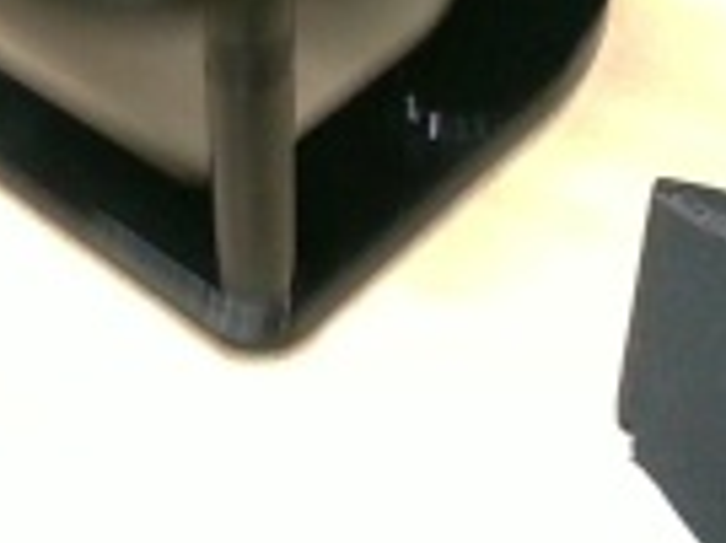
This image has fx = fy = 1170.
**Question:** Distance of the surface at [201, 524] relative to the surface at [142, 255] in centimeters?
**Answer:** roughly 6.3 cm

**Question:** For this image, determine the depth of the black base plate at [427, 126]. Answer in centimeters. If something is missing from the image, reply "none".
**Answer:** roughly 29.1 cm

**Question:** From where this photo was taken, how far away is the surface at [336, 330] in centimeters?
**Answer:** roughly 26.5 cm

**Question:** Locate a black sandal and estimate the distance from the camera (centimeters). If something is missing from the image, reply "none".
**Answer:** none

